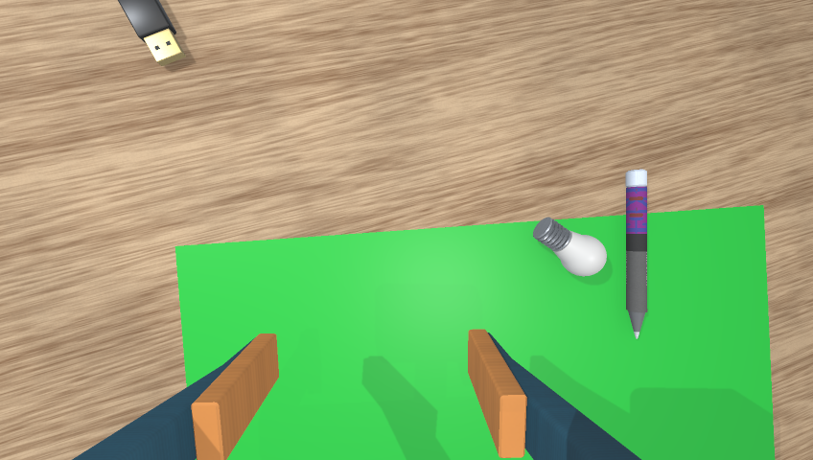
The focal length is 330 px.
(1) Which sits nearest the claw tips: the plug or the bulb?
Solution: The bulb.
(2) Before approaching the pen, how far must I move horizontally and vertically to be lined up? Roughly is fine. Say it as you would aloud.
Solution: Right: one hundred forty-five millimetres; up: twenty-five millimetres.
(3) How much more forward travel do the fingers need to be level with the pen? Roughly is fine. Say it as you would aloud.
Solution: Seventy millimetres.
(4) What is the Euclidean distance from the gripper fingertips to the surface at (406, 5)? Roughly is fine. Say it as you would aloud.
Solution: One hundred seventy-four millimetres.
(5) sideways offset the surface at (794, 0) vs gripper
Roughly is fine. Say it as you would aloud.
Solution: Right: two hundred sixty-eight millimetres.
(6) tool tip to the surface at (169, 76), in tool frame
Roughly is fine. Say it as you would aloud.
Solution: Left: one hundred millimetres; up: one hundred twelve millimetres; forward: fifty-seven millimetres.
